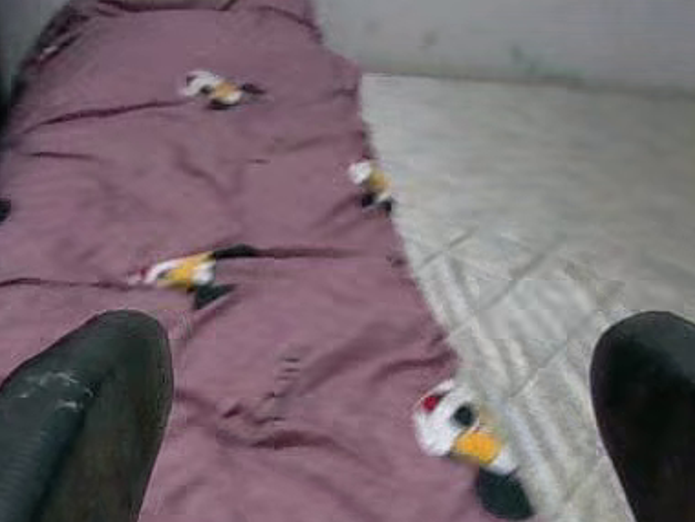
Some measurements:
How far into the scene is the spot at pixel (694, 284), counting from the camera?
Answer:
Approximately 88.3 cm
camera to the spot at pixel (55, 440) distance pls
Answer:
Approximately 6.5 cm
camera to the spot at pixel (675, 345) distance pls
Answer:
Approximately 8.7 cm
So how far away from us is the spot at pixel (353, 138) in this picture?
Answer:
Approximately 105.7 cm
Compared with the spot at pixel (626, 277), is the spot at pixel (63, 239) farther from the camera? True or false?
Answer:
False
How far is the spot at pixel (461, 453) from me, looking through this camera?
Answer:
Approximately 56.6 cm
If I drew a straight line from the spot at pixel (694, 284) to the spot at pixel (353, 138), how long would it be?
Answer:
Approximately 47.9 cm
How far from the spot at pixel (675, 345) is the spot at pixel (626, 277)?
Answer:
Approximately 83.7 cm
